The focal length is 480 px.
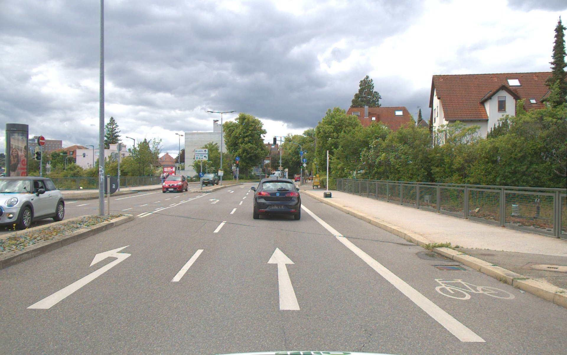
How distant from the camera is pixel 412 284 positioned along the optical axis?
6998 millimetres

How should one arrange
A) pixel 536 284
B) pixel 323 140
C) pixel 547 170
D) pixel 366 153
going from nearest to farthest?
pixel 536 284 → pixel 547 170 → pixel 366 153 → pixel 323 140

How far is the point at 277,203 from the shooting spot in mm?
16162

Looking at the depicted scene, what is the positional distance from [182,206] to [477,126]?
2467 centimetres

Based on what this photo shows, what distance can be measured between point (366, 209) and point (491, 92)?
96.5 ft

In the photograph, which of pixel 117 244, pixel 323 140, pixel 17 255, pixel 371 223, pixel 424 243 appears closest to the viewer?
pixel 17 255

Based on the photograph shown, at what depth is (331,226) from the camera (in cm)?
1496

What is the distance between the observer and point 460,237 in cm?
1135

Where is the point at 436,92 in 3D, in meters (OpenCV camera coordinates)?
(16.21, -8.55, 52.19)

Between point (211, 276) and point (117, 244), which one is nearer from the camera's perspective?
point (211, 276)

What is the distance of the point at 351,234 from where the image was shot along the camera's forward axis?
1288 centimetres

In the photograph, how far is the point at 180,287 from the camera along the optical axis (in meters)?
6.50

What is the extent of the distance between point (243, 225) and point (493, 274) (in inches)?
338

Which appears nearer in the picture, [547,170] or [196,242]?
[196,242]

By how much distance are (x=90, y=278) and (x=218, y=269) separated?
1996 millimetres

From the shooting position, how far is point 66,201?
1632 cm

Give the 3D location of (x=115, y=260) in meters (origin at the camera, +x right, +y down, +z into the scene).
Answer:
(-3.10, 1.46, 8.53)

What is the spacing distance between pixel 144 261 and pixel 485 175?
3151cm

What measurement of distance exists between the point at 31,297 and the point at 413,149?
36043mm

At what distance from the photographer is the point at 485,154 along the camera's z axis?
114 ft

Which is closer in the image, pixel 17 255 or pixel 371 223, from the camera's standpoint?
pixel 17 255

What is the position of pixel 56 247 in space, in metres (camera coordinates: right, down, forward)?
(-4.62, 1.39, 9.54)

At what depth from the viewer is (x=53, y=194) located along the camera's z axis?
15.2 m
